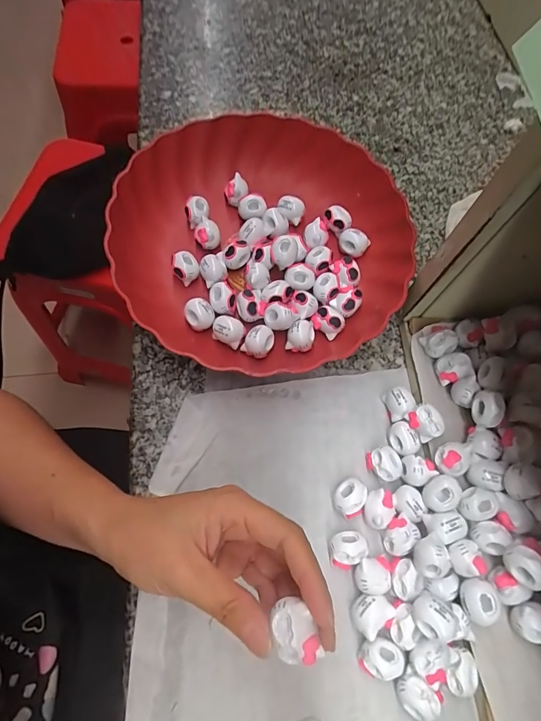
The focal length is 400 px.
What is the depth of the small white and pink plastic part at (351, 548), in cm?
27.0
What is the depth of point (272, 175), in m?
0.31
